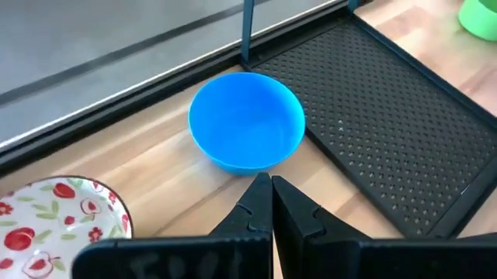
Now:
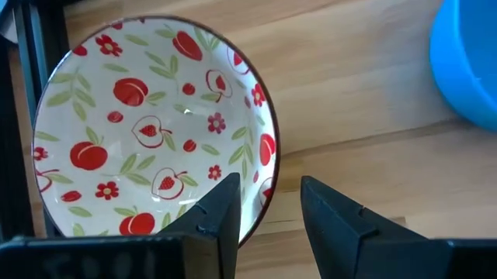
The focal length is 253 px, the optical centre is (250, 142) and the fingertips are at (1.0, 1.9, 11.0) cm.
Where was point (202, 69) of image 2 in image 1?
[77, 202]
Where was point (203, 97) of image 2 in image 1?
[82, 221]
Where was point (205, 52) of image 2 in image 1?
[76, 190]
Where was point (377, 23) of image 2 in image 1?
[178, 148]
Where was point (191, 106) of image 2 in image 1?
[74, 231]
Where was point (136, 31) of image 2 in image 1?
[24, 193]
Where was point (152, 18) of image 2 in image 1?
[37, 182]
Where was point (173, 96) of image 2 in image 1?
[58, 230]
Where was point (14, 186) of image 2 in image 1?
out of view
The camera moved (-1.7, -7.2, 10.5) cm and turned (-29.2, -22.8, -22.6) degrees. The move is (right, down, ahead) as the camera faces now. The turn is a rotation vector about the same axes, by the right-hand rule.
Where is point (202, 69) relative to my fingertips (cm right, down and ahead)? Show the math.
Match in image 1: (77, 202)
Lens distortion: small
With the camera's turn undone = (77, 202) rotated by (29.2, 22.8, 22.6) degrees = (207, 26)
Disparity in y = 26 − 69 = -43 px
Pixels from centre = 26 − 142 = -116 px
Depth = (focal length × move down − pixels from centre × move ahead) ÷ disparity = (253 × (-7.2) − (-116) × 10.5) ÷ (-43) = (-1821.6 − (-1218)) ÷ (-43) = -603.6 ÷ (-43) = 14.0 cm
Right of the camera = (x − centre x) × depth ÷ focal length = (202 − 250) × 14.0 ÷ 253 = -2.7 cm
Down from the camera = (y − centre y) × depth ÷ focal length = (69 − 142) × 14.0 ÷ 253 = -4.0 cm
From the fingertips = (right, down, depth) − fingertips = (-2.7, -4.0, 14.0) − (1.0, 1.9, 11.0) = (-3.7, -5.9, 3.0) cm
If I closed now, would that point be between the fingertips? no
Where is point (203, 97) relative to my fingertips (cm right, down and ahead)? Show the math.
Match in image 1: (82, 221)
Lens distortion: small
With the camera's turn undone = (82, 221) rotated by (29.2, 22.8, 22.6) degrees = (208, 45)
Disparity in y = 45 − 97 = -52 px
Pixels from centre = 45 − 142 = -97 px
Depth = (focal length × move down − pixels from centre × move ahead) ÷ disparity = (253 × (-7.2) − (-97) × 10.5) ÷ (-52) = (-1821.6 − (-1018.5)) ÷ (-52) = -803.1 ÷ (-52) = 15.4 cm
Right of the camera = (x − centre x) × depth ÷ focal length = (203 − 250) × 15.4 ÷ 253 = -2.9 cm
Down from the camera = (y − centre y) × depth ÷ focal length = (97 − 142) × 15.4 ÷ 253 = -2.7 cm
From the fingertips = (right, down, depth) − fingertips = (-2.9, -2.7, 15.4) − (1.0, 1.9, 11.0) = (-3.9, -4.6, 4.4) cm
If I closed now, would that point be between the fingertips? no
